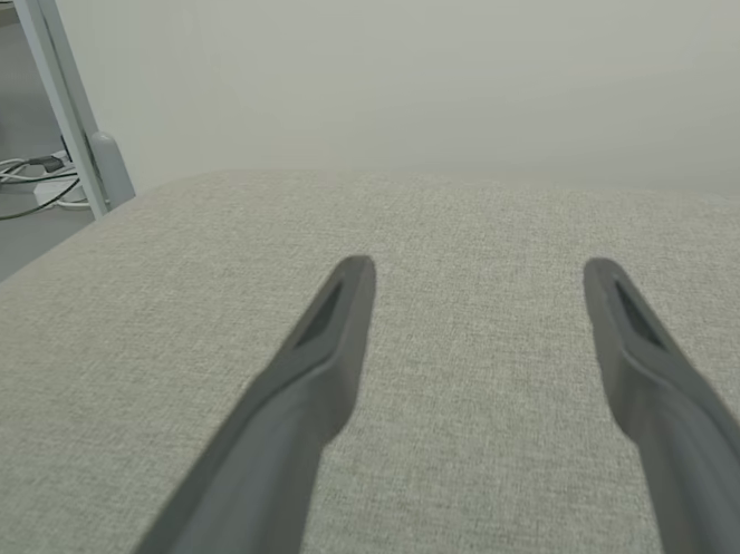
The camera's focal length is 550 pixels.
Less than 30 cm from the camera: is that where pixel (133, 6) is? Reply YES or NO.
NO
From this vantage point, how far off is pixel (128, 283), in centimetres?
About 33.6 cm
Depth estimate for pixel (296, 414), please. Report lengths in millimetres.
About 79 mm
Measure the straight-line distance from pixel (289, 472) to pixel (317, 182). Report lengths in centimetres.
About 37.8 cm
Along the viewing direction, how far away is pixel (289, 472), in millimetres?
About 76 mm
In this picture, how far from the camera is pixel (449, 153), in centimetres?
About 71.2 cm
